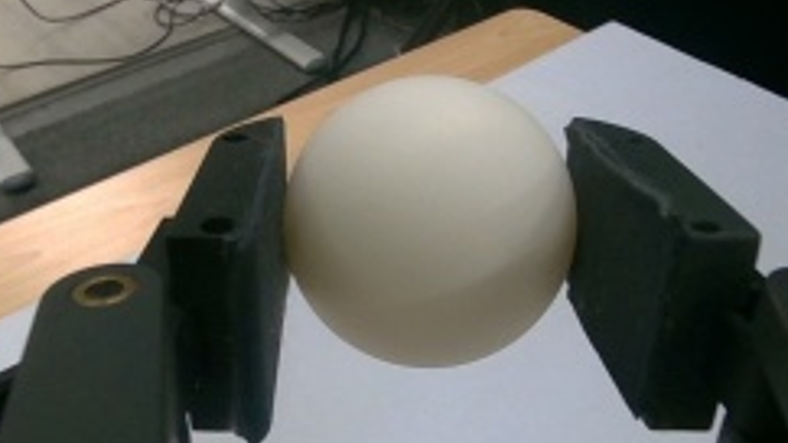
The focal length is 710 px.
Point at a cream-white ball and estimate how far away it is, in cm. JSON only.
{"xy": [428, 219], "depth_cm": 10.0}
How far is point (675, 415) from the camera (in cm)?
9.0
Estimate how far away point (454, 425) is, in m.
0.33
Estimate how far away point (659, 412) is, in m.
0.09
